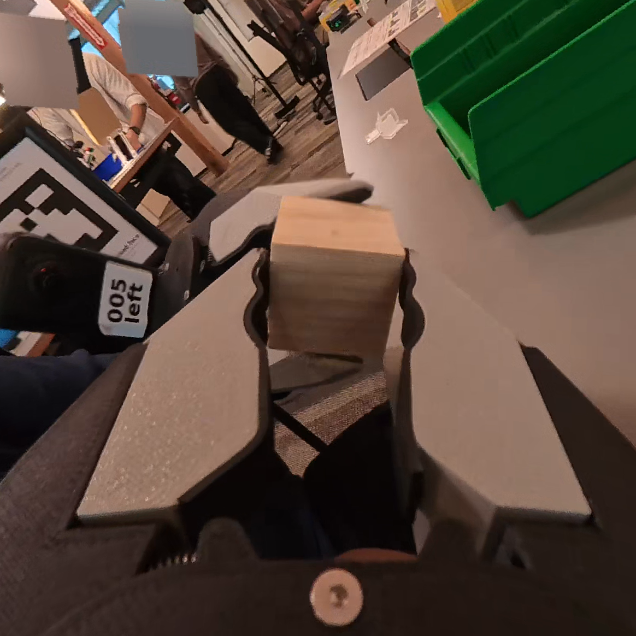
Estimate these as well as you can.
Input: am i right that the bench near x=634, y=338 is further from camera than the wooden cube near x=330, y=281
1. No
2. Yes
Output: 2
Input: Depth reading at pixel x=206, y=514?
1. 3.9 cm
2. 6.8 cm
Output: 2
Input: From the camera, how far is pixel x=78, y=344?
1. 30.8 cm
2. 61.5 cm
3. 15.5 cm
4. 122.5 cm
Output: 4
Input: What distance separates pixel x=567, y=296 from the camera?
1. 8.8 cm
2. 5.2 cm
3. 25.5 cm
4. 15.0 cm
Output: 3
